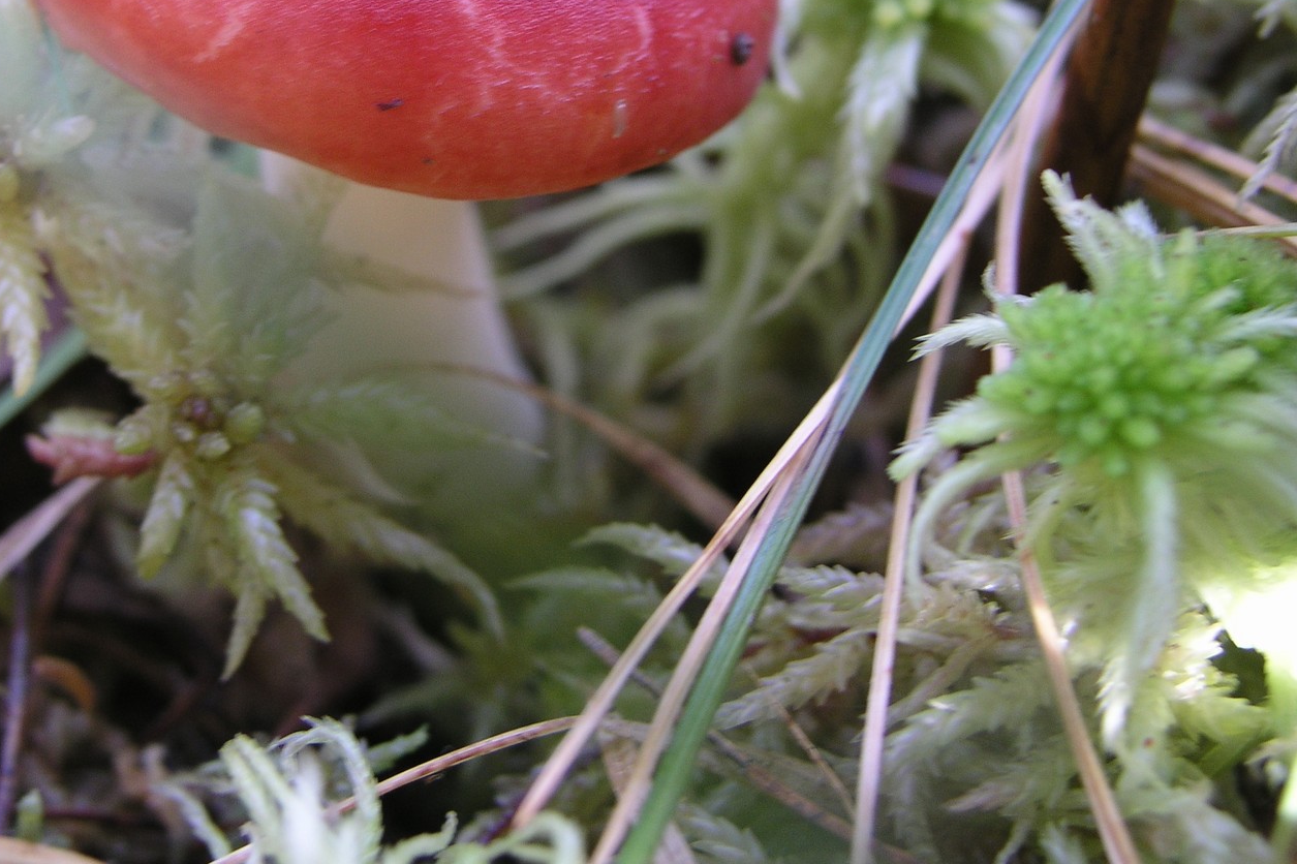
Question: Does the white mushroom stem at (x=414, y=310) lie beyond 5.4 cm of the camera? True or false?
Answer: True.

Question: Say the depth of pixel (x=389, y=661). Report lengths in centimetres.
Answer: 10.3 cm.

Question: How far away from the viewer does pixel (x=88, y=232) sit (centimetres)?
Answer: 8.6 cm.

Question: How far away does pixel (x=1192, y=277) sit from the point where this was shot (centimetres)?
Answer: 7.4 cm.

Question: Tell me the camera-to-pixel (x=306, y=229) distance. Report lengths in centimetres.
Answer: 8.9 cm.

